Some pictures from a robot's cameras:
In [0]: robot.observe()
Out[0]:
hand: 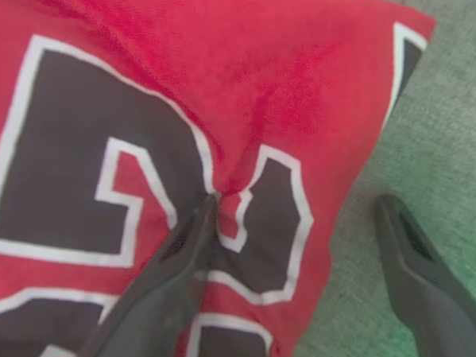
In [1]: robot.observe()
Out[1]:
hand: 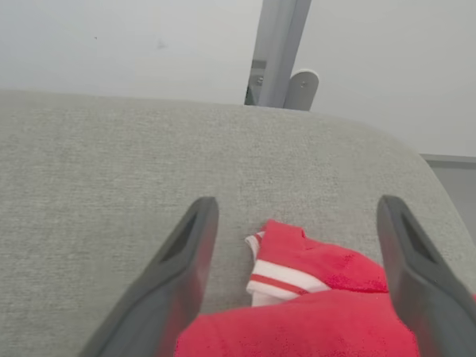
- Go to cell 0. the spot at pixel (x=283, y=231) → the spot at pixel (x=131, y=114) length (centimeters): 4.3
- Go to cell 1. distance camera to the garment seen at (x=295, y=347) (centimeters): 17.9
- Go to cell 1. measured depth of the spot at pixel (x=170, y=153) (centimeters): 30.2
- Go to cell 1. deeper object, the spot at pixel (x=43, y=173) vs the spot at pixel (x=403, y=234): spot at pixel (x=43, y=173)
